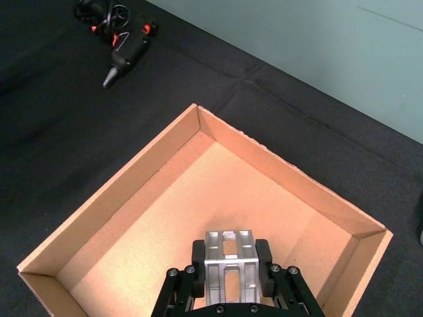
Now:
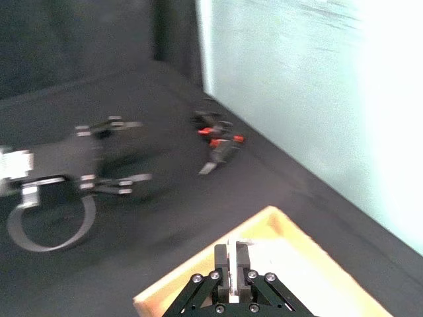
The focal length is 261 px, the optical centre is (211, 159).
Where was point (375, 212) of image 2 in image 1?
[336, 95]
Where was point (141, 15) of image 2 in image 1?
out of view
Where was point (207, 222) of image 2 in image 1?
[120, 144]
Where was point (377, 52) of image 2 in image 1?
out of view
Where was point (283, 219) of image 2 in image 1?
[208, 116]
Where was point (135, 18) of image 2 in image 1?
out of view
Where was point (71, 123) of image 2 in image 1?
out of view
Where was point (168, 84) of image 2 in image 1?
out of view
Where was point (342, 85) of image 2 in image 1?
out of view
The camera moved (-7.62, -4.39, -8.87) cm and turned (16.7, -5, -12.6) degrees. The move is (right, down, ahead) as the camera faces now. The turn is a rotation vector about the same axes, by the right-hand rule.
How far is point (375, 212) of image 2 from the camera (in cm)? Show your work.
In image 1: (336, 95)
Lens distortion: small
Without the rotation = (336, 95) rotated by (-16.7, 5, 12.6) degrees = (366, 203)
Disparity in x = 366 - 375 = -9 px, too small to triangulate
Estimated depth: about 68.9 cm
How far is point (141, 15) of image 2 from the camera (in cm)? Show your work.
In image 1: out of view, so can't triangulate
Estimated depth: about 73.7 cm
